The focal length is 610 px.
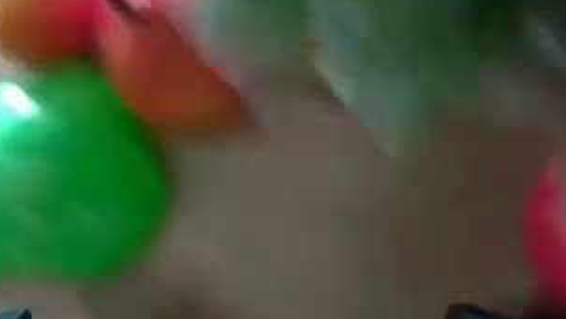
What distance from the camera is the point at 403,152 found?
0.126 m

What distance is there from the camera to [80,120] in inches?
4.70

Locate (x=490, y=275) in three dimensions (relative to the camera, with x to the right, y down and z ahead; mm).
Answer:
(39, 22, 119)

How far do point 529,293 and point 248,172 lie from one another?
0.059m

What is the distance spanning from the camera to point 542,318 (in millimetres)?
116

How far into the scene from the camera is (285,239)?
0.418 feet

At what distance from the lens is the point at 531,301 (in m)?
0.117

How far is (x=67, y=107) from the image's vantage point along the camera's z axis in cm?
12.0

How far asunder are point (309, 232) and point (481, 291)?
0.113 feet

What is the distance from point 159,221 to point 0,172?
35 mm

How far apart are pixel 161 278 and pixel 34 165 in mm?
37

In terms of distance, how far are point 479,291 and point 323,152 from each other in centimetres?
4.1

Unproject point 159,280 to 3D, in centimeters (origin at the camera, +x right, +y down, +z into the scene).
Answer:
(-2.8, 2.7, 13.1)

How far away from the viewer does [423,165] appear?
4.92 inches

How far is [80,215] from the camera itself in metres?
0.120

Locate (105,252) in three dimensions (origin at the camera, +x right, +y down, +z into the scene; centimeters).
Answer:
(-3.8, 2.0, 12.3)

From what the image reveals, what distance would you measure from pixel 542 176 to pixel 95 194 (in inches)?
3.39

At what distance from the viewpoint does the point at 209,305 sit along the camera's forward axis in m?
0.128
